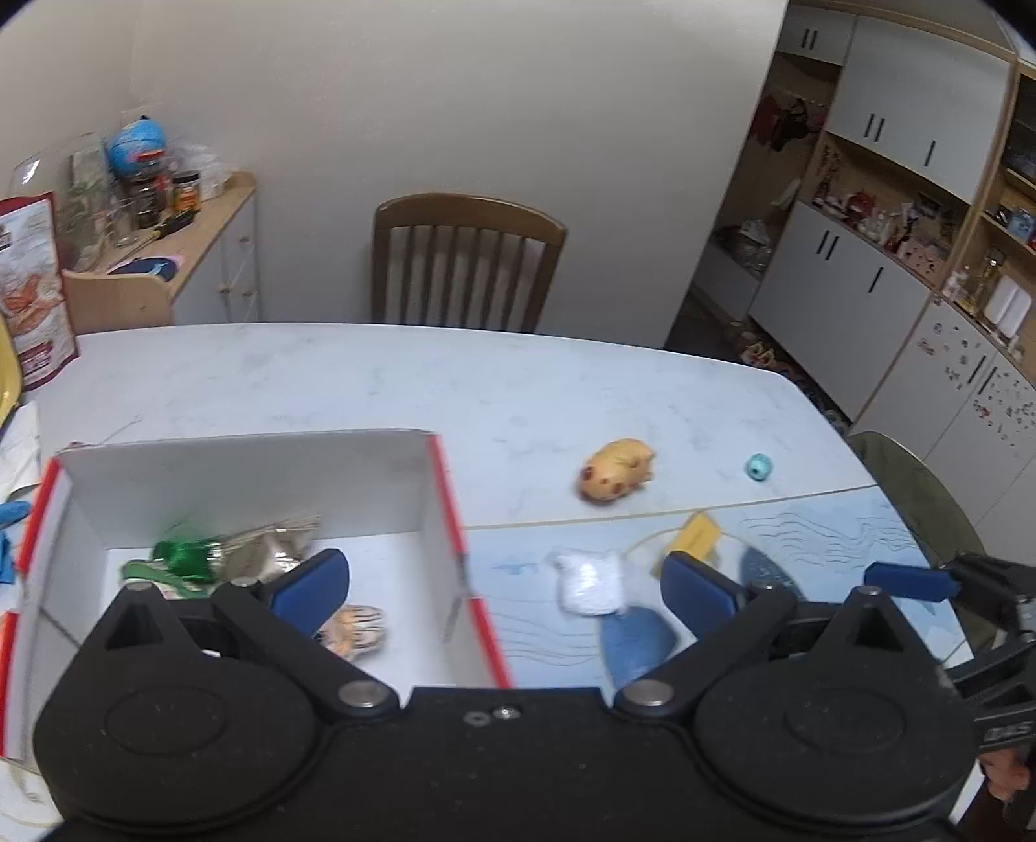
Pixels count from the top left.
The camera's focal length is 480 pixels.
Query: If this scene were split into depth-ordered layers for compositing, would the layer for the teal ball sit below the layer for the silver packet at (272, 551)?
Result: yes
Query: With pixel x growing to the right, is the x of the silver packet at (272, 551) minus the x of the teal ball positive or negative?
Result: negative
Query: To get the yellow block at (697, 534) out of the picture by the longest sideways route, do I slide it left or right?
Result: left
Query: If every pixel's y were replaced by height minus y, which side would the teal ball land on, right or left?
Result: right
Query: Which direction, left or right, would a camera pan that heads away from the silver packet at (272, 551)?
Result: right
Query: Suppose the yellow block at (697, 534) gets nudged to the right in the picture; would it end up more centred?
Result: no
